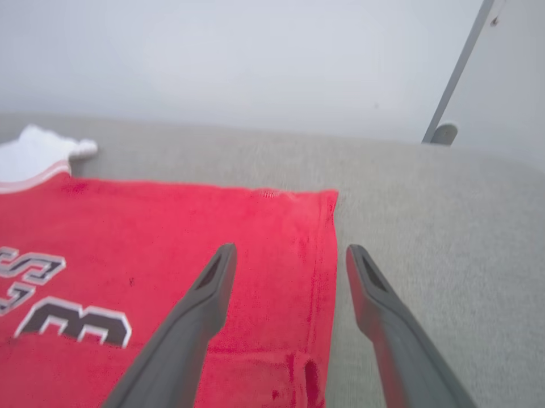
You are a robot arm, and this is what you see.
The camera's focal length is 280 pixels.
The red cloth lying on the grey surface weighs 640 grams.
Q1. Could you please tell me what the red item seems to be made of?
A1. It seems to be made of soft fabric.

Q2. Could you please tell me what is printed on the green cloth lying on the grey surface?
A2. The cloth is actually red rather than green, and it has white lettering with dark parts on it.

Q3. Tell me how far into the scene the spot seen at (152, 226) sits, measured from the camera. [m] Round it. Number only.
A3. 0.27

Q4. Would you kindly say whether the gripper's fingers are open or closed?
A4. The gripper's fingers are open, with a gap between them.

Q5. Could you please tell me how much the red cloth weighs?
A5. 640 grams

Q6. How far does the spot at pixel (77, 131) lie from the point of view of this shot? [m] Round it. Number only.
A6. 0.39

